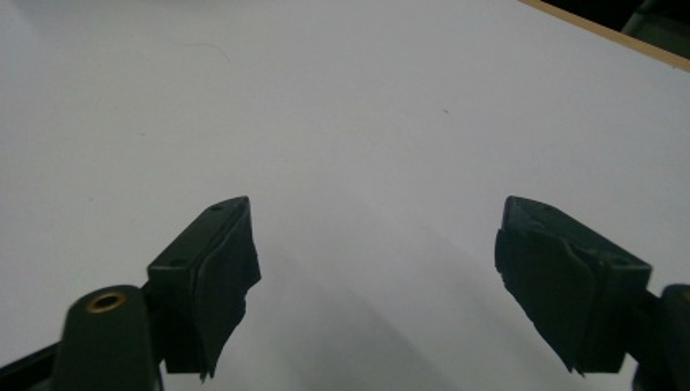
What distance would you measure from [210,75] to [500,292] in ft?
0.65

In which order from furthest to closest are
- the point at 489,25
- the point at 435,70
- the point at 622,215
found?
the point at 489,25 → the point at 435,70 → the point at 622,215

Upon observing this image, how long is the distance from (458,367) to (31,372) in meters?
0.11

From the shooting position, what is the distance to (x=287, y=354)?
117 mm

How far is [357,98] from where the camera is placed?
0.22 m

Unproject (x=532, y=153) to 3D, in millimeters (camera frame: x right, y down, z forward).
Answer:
(108, -24, 200)

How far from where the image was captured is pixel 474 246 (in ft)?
0.50

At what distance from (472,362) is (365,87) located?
0.17 meters

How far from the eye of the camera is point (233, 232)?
0.08 m

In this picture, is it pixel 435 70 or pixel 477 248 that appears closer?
pixel 477 248

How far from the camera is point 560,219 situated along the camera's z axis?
8.1 centimetres

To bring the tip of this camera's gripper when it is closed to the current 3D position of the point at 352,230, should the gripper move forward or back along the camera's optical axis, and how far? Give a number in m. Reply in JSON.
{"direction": "forward", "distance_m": 0.040}

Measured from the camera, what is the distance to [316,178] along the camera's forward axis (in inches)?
6.66

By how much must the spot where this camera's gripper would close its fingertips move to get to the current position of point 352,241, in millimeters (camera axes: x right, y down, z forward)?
(-5, 11, 36)

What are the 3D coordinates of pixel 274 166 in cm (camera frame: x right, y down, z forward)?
(-3.3, -1.4, 17.1)

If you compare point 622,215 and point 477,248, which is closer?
point 477,248

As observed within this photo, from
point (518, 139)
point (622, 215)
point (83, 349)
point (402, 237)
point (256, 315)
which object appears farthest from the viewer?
point (518, 139)

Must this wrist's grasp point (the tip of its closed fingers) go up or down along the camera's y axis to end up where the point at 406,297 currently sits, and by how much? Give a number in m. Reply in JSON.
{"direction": "down", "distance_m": 0.030}

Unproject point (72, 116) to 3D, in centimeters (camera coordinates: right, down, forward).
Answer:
(-13.9, -4.1, 17.9)

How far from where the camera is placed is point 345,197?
163 mm

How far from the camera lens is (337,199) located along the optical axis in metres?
0.16

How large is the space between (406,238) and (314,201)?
0.04 metres

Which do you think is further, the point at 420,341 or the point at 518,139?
the point at 518,139

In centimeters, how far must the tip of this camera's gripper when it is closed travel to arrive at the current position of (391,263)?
3.8

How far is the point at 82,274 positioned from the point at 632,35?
1.61 m

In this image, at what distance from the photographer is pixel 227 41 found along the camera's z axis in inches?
9.62
